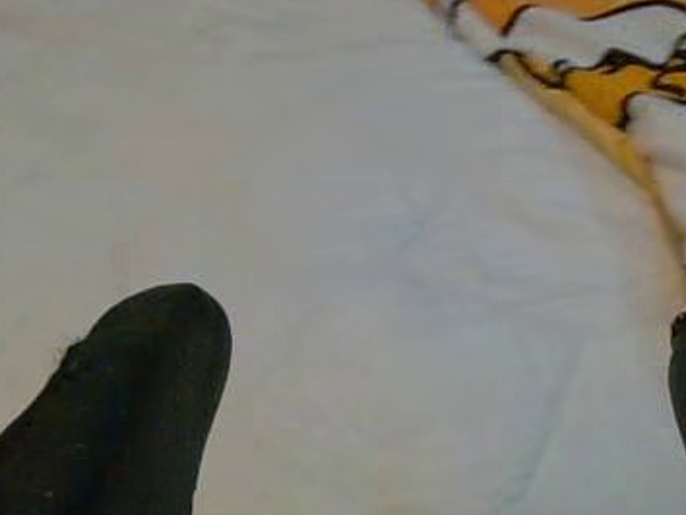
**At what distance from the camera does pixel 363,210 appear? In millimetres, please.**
About 406 millimetres.

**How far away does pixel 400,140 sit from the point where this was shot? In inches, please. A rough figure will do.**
About 17 inches.

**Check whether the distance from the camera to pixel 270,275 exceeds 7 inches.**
Yes.

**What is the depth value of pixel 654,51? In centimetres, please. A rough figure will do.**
About 44 centimetres.

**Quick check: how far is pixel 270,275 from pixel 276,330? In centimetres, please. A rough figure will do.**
About 3 centimetres.

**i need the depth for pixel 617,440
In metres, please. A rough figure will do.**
About 0.30 metres.

